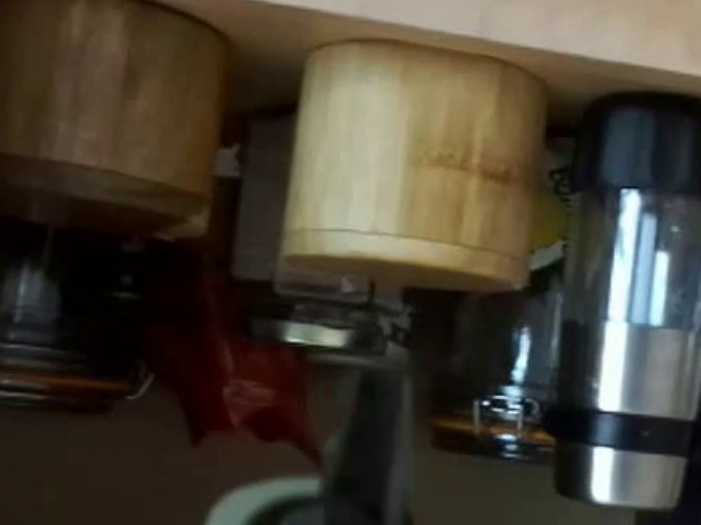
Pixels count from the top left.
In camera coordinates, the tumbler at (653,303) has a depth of 15.5 inches.
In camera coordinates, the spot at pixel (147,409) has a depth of 23.3 inches.
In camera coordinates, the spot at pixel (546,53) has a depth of 14.1 inches.
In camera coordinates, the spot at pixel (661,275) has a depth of 15.5 inches.
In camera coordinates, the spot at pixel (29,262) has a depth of 19.6 inches.
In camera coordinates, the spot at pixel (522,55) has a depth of 14.2 inches.
